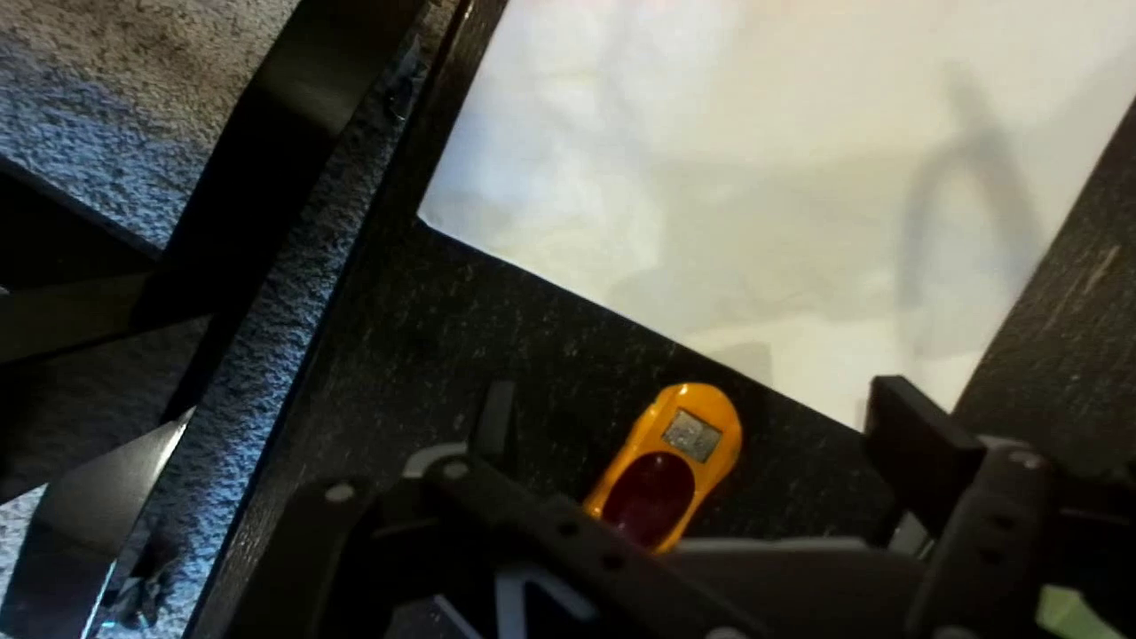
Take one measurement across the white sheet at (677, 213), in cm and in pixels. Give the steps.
Actual span: about 18.4 cm
Edges: (418, 213), (1068, 213)
Span in the image = 1068 - 418 = 650 px
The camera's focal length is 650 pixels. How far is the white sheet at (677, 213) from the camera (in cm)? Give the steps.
Distance = focal length * actual span / span in the image = 650 * 18.4 / 650 = 18.4 cm
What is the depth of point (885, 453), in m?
0.15
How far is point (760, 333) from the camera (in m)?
0.19
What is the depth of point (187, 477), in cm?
60.6
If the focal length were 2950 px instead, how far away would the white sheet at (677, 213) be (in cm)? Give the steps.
Distance = focal length * actual span / span in the image = 2950 * 18.4 / 650 = 83.5 cm
